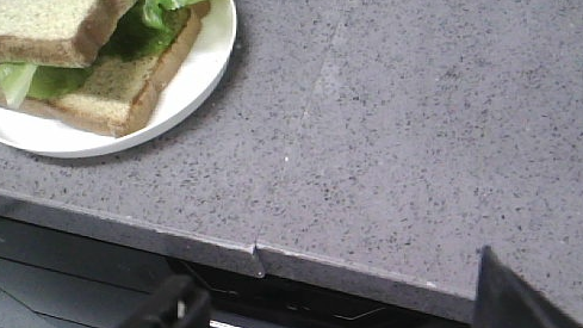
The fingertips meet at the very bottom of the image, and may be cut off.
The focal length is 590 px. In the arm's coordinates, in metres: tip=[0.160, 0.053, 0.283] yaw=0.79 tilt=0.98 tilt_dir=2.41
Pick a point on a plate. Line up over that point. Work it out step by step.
Plate: pixel (50, 137)
Going straight down, the gripper lands: below the image
Offset right in the image: about -0.188 m
Offset up in the image: about 0.180 m
Image right, in the arm's axes = (cos(yaw), sin(yaw)) = (cos(0.79), sin(0.79)) = (0.704, 0.710)
Image up, in the arm's axes = (-sin(yaw), cos(yaw)) = (-0.710, 0.704)
Move = offset right * image right + offset up * image up = -0.188 * (0.704, 0.710) + 0.180 * (-0.710, 0.704) = (-0.260, -0.007) m
Goal = tip + move = (0.160, 0.053) + (-0.260, -0.007) = (-0.100, 0.046) m
Distance to move = sqrt((-0.260)^2 + (-0.007)^2) = 0.260 m
Already lined up (within 0.02 m)? 0.260 >= 0.02, so no
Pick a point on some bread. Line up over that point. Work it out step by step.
Bread: pixel (53, 6)
Going straight down, the gripper lands: below the image
Offset right in the image: about -0.167 m
Offset up in the image: about 0.222 m
Image right, in the arm's axes = (cos(yaw), sin(yaw)) = (cos(0.79), sin(0.79)) = (0.704, 0.710)
Image up, in the arm's axes = (-sin(yaw), cos(yaw)) = (-0.710, 0.704)
Move = offset right * image right + offset up * image up = -0.167 * (0.704, 0.710) + 0.222 * (-0.710, 0.704) = (-0.275, 0.038) m
Goal = tip + move = (0.160, 0.053) + (-0.275, 0.038) = (-0.115, 0.091) m
Distance to move = sqrt((-0.275)^2 + 0.038^2) = 0.278 m
Already lined up (within 0.02 m)? 0.278 >= 0.02, so no
